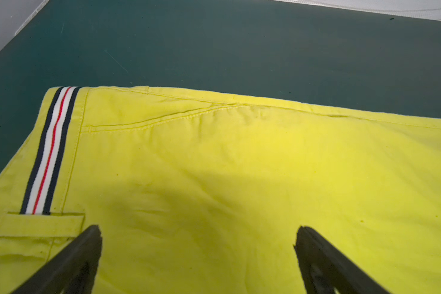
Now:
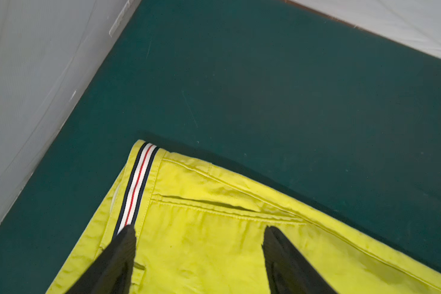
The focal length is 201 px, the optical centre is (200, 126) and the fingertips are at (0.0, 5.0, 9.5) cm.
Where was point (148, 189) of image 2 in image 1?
[75, 121]
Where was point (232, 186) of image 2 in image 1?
[175, 96]
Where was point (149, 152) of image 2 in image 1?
[71, 89]
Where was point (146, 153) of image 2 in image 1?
[66, 91]
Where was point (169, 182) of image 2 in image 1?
[101, 109]
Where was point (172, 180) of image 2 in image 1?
[104, 105]
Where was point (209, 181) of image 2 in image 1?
[149, 97]
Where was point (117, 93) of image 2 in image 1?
[24, 60]
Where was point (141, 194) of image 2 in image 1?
[67, 129]
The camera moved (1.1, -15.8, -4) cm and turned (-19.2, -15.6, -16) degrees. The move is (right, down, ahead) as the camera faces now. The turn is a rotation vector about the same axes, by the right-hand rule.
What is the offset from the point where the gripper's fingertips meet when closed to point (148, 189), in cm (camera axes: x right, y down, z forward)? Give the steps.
Match in image 1: (75, 121)
Lens distortion: small
Without the rotation = (75, 121) rotated by (19.2, 15.6, 16) degrees = (149, 29)
Disparity in y = 29 - 189 = -160 px
Pixels from centre = 29 - 126 = -97 px
Depth = (focal length * move down - pixels from centre * move ahead) / disparity = (201 * (-15.8) - (-97) * (-4)) / (-160) = (-3175.8 - 388) / (-160) = -3563.8 / (-160) = 22.3 cm
Right of the camera ≈ -5.8 cm
Down from the camera ≈ 6.5 cm
Offset = (right, down, depth) - fingertips = (-5.8, 6.5, 22.3) - (0.0, 5.0, 9.5) = (-5.8, 1.5, 12.8) cm
Between the fingers? no
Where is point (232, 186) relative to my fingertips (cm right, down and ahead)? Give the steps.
Match in image 1: (175, 96)
Lens distortion: small
Without the rotation = (175, 96) rotated by (19.2, 15.6, 16) degrees = (251, 22)
Disparity in y = 22 - 186 = -164 px
Pixels from centre = 22 - 126 = -104 px
Depth = (focal length * move down - pixels from centre * move ahead) / disparity = (201 * (-15.8) - (-104) * (-4)) / (-164) = (-3175.8 - 416) / (-164) = -3591.8 / (-164) = 21.9 cm
Right of the camera ≈ 3.5 cm
Down from the camera ≈ 6.1 cm
Offset = (right, down, depth) - fingertips = (3.5, 6.1, 21.9) - (0.0, 5.0, 9.5) = (3.5, 1.1, 12.4) cm
Between the fingers? no
